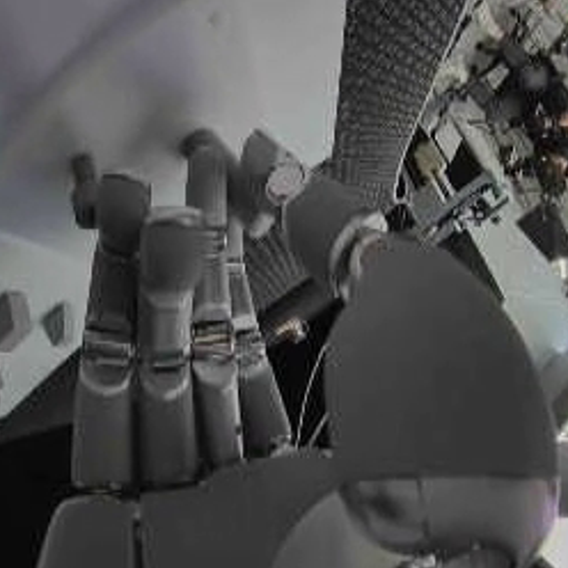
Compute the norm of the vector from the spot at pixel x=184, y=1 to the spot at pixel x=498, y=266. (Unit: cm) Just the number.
340.1
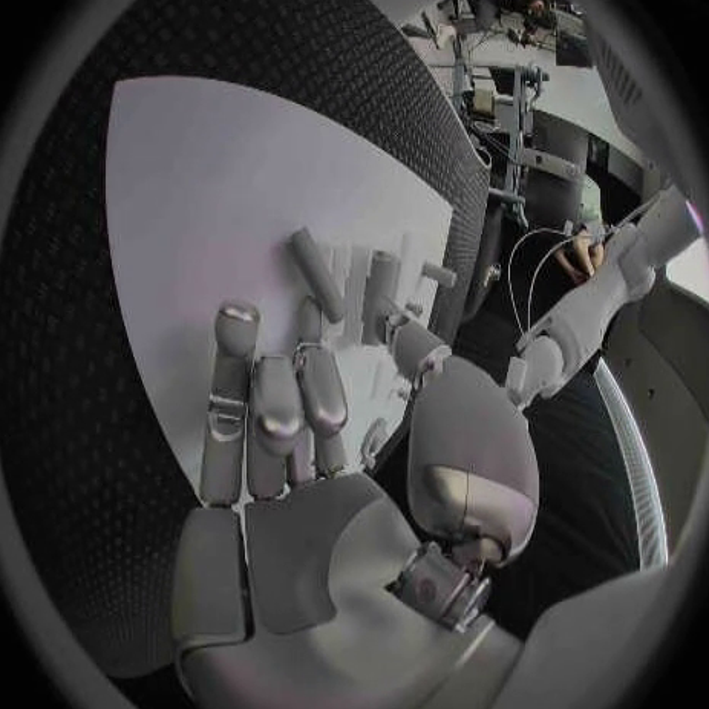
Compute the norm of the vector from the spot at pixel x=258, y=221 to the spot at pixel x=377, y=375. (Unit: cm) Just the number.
20.4
